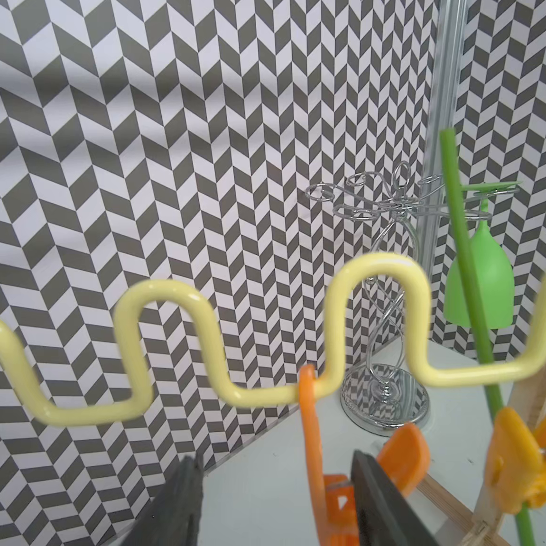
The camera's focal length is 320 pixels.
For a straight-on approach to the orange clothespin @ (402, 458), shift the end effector 1.6 in right and 0.1 in up.
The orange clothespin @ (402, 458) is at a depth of 3.7 in.
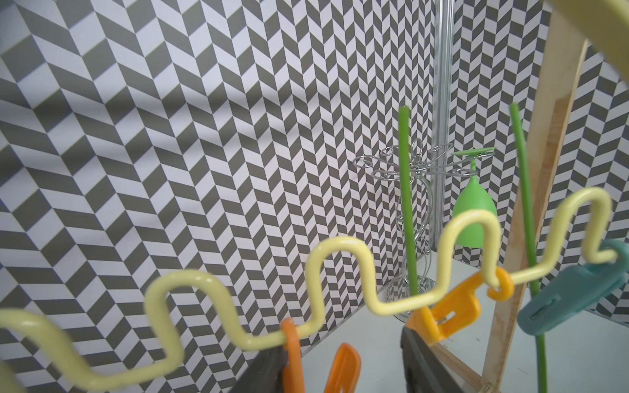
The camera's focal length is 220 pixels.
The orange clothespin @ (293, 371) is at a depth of 3.2 in.
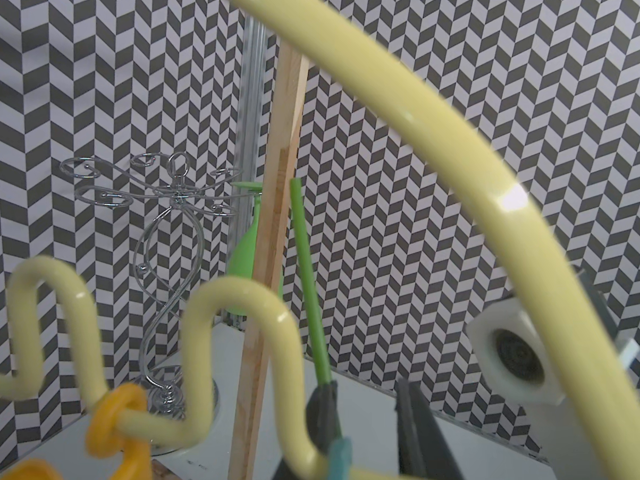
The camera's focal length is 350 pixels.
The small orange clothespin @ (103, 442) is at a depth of 3.3 in.
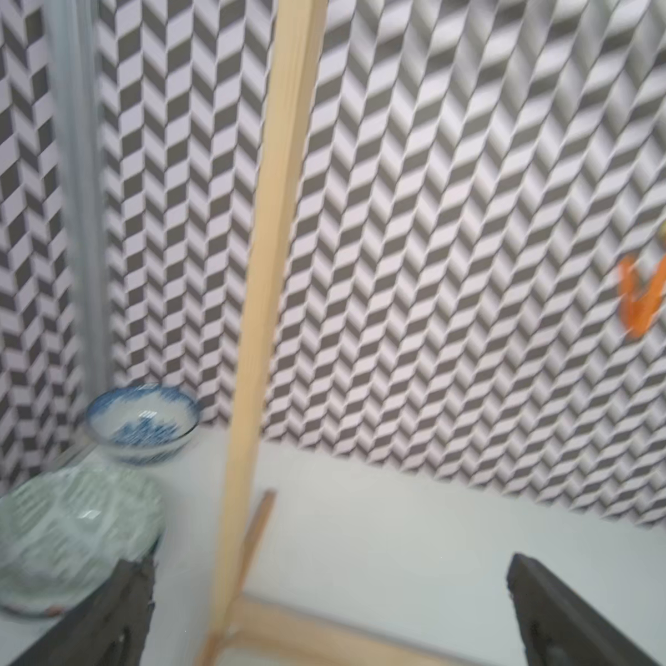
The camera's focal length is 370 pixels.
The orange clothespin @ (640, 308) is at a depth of 14.7 in.
